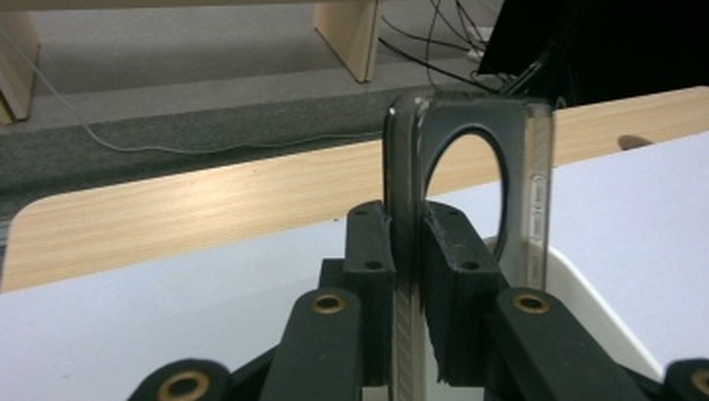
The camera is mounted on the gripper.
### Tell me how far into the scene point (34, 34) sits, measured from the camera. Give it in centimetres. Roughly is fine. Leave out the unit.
171

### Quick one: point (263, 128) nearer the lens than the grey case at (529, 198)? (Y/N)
N

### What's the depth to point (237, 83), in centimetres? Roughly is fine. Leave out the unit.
170

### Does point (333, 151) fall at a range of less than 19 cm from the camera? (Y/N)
N

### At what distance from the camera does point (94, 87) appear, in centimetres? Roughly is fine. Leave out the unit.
158

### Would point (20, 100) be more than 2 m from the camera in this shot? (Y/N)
N

